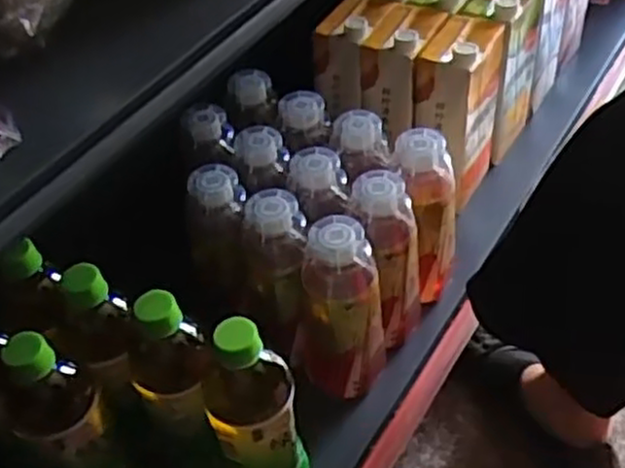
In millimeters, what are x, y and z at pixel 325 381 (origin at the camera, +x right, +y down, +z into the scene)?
(12, 144, 727)

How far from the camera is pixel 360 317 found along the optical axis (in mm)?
636

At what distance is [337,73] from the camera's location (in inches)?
33.79

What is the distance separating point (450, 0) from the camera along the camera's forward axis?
840mm

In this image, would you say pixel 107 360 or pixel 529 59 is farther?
pixel 529 59

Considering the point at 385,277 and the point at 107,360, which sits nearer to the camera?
the point at 107,360

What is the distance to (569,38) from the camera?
3.486ft

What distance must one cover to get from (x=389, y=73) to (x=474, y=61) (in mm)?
98

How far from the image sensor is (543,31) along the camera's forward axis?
0.93m

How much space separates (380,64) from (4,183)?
0.56 m

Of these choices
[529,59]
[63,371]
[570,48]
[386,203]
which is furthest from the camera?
[570,48]

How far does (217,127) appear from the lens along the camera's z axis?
76.2 centimetres

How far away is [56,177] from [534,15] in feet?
2.21

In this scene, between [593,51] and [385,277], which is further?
[593,51]

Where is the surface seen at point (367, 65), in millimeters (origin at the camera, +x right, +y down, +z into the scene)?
(61, -186, 825)

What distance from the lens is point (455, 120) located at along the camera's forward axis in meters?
0.81

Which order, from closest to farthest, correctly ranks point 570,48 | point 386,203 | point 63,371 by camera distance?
1. point 63,371
2. point 386,203
3. point 570,48

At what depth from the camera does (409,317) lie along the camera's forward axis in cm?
75.5

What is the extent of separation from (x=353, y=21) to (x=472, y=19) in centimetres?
13.1

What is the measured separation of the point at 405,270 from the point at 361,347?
83 mm

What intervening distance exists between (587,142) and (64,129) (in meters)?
0.36

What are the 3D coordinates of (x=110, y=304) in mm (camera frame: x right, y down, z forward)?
(-161, 56, 595)

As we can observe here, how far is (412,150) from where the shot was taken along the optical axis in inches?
26.99
